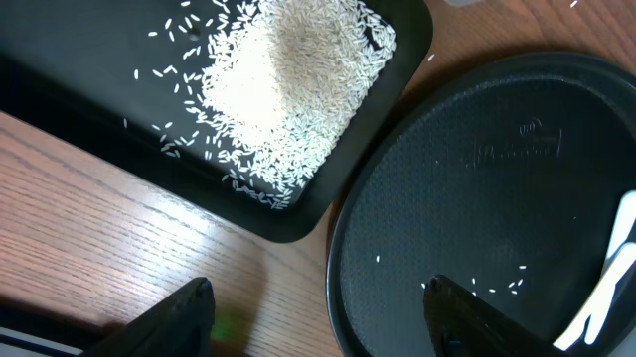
Q1. How far forward until the jaws are level with the shallow black bin at pixel 59,89? In cm, please. Just the number.
A1. 14.6

Q2. Relative to the gripper's current aim, how far over and up or down is the shallow black bin at pixel 59,89? In cm, please. Just the number. Count right and down as positive.
A2. -17.2, -3.2

